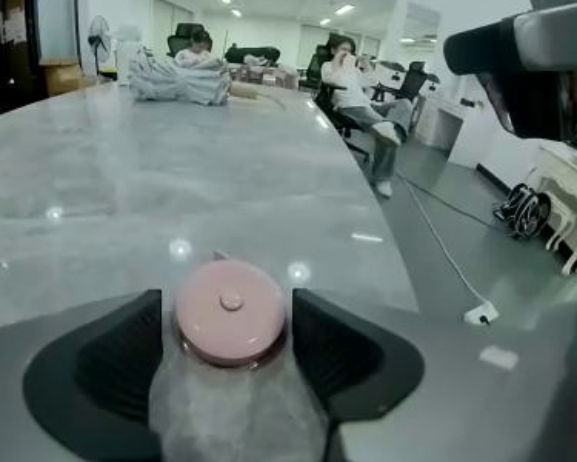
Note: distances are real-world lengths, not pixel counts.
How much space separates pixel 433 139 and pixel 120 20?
5694 millimetres

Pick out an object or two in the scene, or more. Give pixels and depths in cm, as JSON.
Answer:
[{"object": "pink disc", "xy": [230, 314], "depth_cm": 10.7}]

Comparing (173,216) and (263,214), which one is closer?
(173,216)

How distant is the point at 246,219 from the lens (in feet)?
0.560

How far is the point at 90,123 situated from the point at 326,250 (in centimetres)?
36.9

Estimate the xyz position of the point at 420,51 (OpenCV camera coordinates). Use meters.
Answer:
(3.306, -3.790, 4.205)

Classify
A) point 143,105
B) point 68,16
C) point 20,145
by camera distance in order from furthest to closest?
point 68,16, point 143,105, point 20,145

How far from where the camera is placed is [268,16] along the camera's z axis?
3.957 meters

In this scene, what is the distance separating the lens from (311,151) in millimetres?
296

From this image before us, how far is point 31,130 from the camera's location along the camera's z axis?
18.7cm

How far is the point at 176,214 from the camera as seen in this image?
6.12 inches

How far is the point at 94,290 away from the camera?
0.097 m

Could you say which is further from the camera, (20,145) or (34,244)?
(20,145)

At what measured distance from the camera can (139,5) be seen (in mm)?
2543

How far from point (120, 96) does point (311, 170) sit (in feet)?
1.579

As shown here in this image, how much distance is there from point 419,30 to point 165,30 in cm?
565.4

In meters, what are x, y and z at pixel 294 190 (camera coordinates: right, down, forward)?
(0.006, -0.037, 0.215)

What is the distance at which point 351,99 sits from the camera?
1.665 metres
